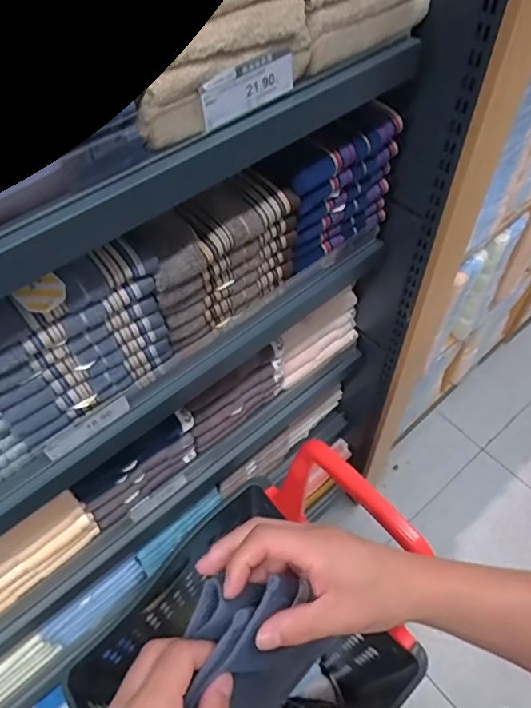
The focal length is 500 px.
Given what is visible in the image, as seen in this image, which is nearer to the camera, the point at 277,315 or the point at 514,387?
the point at 277,315

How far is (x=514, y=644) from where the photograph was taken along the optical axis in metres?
0.349

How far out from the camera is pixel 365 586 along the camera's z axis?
0.339 m

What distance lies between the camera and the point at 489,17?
50.7cm

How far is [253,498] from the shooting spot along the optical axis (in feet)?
2.988

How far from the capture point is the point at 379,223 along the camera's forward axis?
0.749m

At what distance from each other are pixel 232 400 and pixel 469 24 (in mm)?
580

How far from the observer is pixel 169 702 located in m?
0.287

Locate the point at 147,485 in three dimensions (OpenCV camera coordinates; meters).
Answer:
(-0.190, 0.212, 0.811)

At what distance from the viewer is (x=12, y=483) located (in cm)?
55.9

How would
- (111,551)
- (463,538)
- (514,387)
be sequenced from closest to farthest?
(111,551)
(463,538)
(514,387)

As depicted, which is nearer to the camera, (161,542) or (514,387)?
(161,542)

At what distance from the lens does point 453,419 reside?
5.962 ft

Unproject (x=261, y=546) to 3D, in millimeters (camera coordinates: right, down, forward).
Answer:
(-2, 130, 340)

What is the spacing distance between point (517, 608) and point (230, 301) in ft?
1.385

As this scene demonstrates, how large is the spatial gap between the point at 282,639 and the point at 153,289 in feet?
1.088

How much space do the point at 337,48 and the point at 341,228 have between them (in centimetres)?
24.4

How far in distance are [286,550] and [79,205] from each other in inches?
12.00

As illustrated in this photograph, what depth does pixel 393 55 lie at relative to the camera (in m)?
0.533

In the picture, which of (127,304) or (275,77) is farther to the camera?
(127,304)

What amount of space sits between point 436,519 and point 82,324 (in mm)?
1411

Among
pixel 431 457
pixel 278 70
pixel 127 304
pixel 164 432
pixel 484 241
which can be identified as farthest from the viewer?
pixel 431 457

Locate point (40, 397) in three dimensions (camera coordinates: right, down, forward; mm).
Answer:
(-227, 44, 507)
